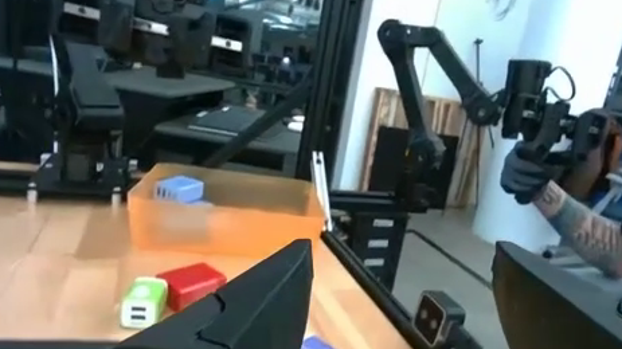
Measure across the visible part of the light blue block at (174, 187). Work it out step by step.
Physical size ≈ 6.5 cm
Opposite edges: (157, 185), (202, 192)
Apparent size = √((202 - 157)² + (192 - 185)²) = 46 px
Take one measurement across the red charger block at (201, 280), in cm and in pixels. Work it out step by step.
Physical size ≈ 5.8 cm
Opposite edges: (168, 292), (222, 273)
Apparent size = √((222 - 168)² + (292 - 273)²) = 57 px
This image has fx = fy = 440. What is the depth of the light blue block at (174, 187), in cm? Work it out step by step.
Distance = focal length · physical size / apparent size = 440 · 6.5 / 46 = 62.2 cm
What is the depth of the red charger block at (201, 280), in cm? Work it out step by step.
Distance = focal length · physical size / apparent size = 440 · 5.8 / 57 = 44.8 cm
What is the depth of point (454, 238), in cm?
350.9
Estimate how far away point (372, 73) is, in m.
3.63
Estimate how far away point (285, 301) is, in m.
0.08
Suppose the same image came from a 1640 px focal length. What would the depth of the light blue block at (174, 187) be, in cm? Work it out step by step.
Distance = focal length · physical size / apparent size = 1640 · 6.5 / 46 = 231.7 cm
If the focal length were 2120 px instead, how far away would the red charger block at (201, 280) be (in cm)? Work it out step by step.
Distance = focal length · physical size / apparent size = 2120 · 5.8 / 57 = 215.7 cm
